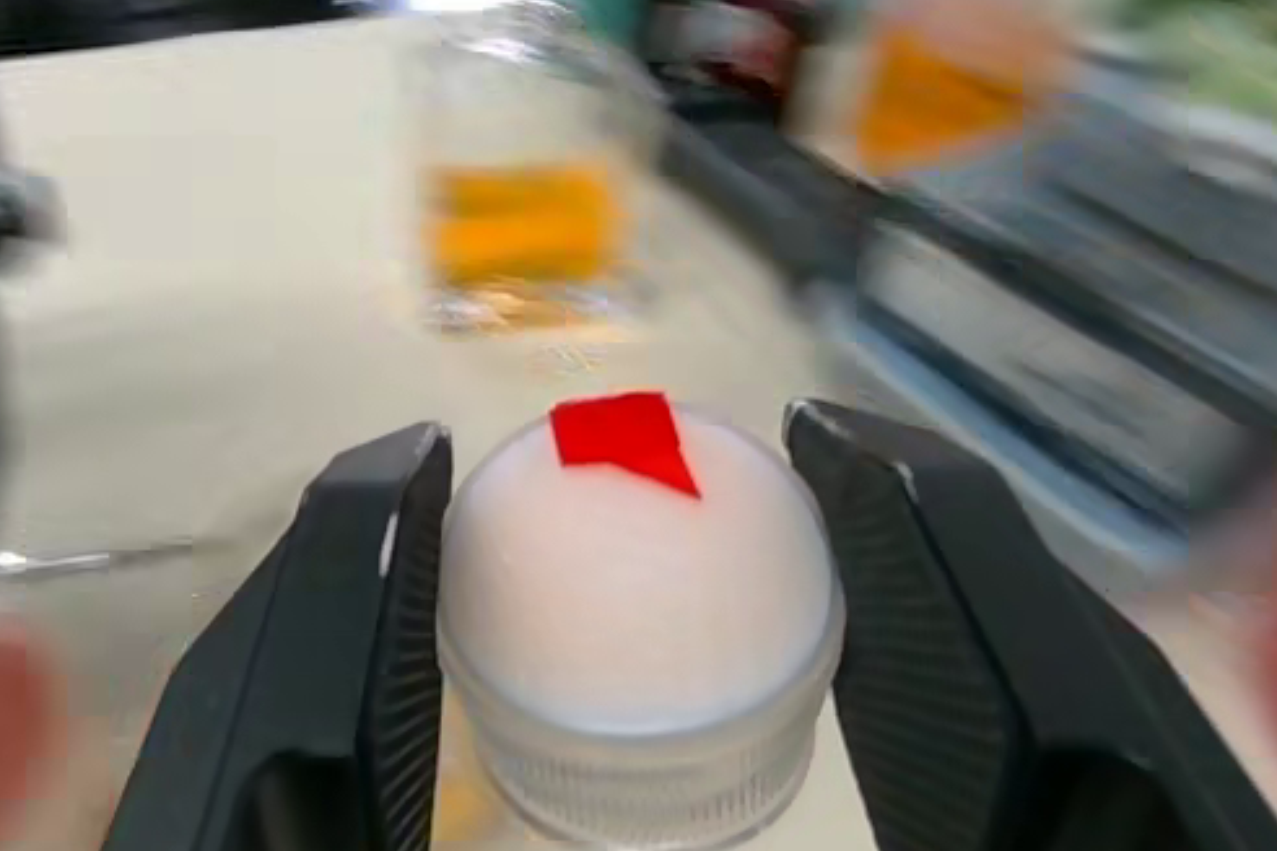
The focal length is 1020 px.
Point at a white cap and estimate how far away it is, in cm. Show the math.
Pixel: (637, 587)
Edges: (442, 622), (844, 622)
Apparent size = 844 − 442 = 402 px
Real size ≈ 3.3 cm
Depth = focal length × real size / apparent size = 1020 × 3.3 / 402 = 8.4 cm
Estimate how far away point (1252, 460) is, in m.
0.33
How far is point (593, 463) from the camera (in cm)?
8.9
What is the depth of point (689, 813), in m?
0.08
